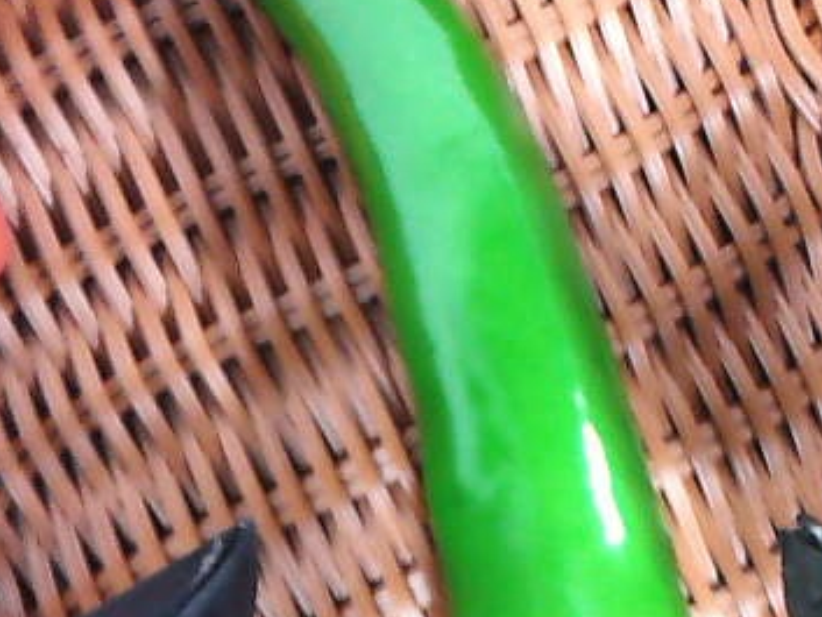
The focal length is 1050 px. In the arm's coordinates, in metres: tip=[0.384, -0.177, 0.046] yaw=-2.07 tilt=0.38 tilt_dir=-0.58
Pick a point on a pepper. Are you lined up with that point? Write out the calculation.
Pepper: at (508, 478)
Going straight down, the gripper lands at: (524, 555)
Error right in the picture ≈ -0.001 m
Error up in the picture ≈ 0.011 m
Picture right, in the arm's axes = (cos(yaw), sin(yaw)) = (cos(-2.07), sin(-2.07)) = (-0.479, -0.878)
Picture up, in the arm's axes = (-sin(yaw), cos(yaw)) = (0.878, -0.479)
Move = error right * picture right + error up * picture up = -0.001 * (-0.479, -0.878) + 0.011 * (0.878, -0.479) = (0.010, -0.004) m
Target = tip + move = (0.384, -0.177) + (0.010, -0.004) = (0.394, -0.181) m
Distance to move = sqrt(0.010^2 + (-0.004)^2) = 0.011 m
Lined up (within 0.02 m)? 0.011 < 0.02, so yes
